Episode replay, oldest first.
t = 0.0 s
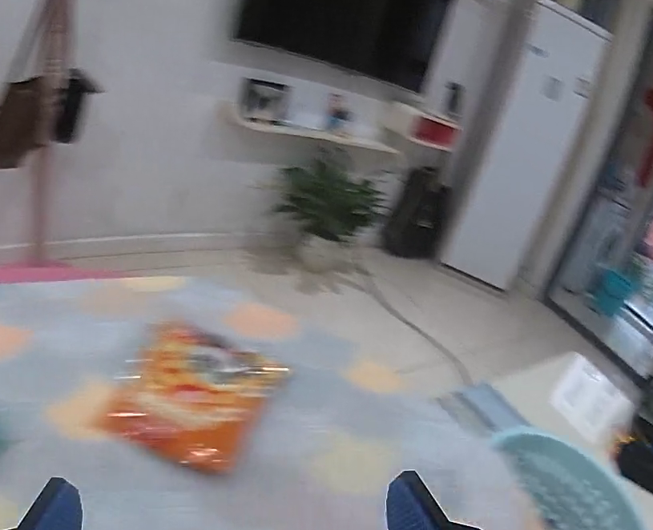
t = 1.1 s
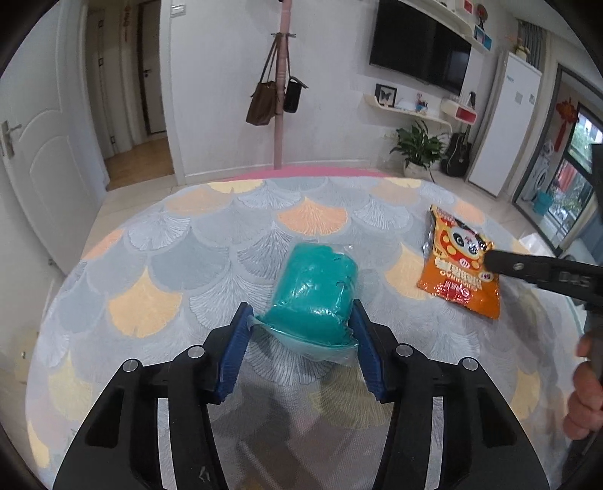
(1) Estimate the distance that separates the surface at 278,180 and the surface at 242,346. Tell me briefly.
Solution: roughly 174 mm
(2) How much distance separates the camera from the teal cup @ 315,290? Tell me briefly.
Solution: That's 110 mm.
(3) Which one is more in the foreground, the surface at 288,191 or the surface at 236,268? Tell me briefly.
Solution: the surface at 236,268
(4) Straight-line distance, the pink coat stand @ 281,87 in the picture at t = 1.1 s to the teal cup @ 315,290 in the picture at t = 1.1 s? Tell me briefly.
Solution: About 1258 mm.
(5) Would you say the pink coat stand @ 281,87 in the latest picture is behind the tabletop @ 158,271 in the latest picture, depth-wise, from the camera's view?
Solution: yep
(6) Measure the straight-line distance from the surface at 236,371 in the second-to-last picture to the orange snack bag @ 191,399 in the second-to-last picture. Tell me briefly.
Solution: Roughly 38 mm in a straight line.
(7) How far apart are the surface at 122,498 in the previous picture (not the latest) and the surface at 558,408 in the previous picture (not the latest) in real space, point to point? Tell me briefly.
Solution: Straight line: 1156 mm.
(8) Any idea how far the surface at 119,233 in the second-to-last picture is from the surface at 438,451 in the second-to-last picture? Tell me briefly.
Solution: Around 1700 mm.
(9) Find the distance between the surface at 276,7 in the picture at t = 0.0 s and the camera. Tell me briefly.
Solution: 1625 mm.
